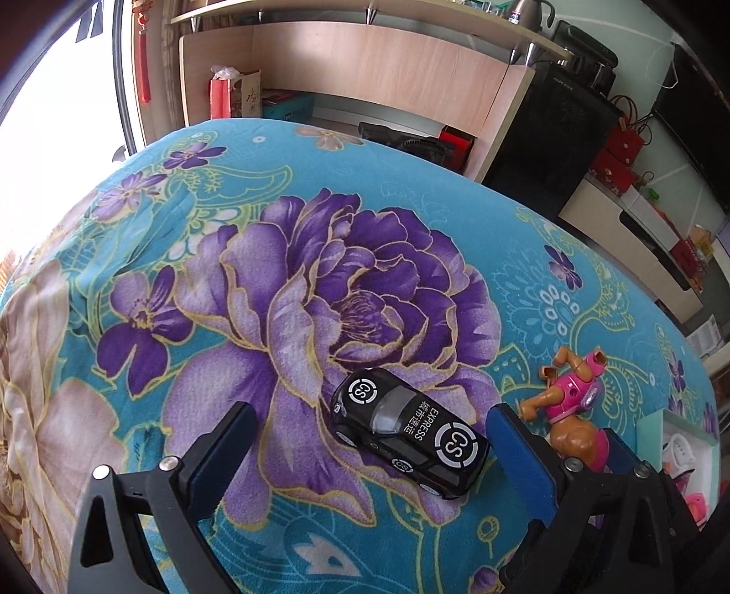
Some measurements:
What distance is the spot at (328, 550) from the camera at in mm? 86 millimetres
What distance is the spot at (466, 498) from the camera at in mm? 108 millimetres
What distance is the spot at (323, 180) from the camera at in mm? 203 millimetres
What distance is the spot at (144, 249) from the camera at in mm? 135 millimetres
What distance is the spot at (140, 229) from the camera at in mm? 143 millimetres
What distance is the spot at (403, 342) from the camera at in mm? 144 millimetres
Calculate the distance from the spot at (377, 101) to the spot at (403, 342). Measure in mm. 1298 millimetres
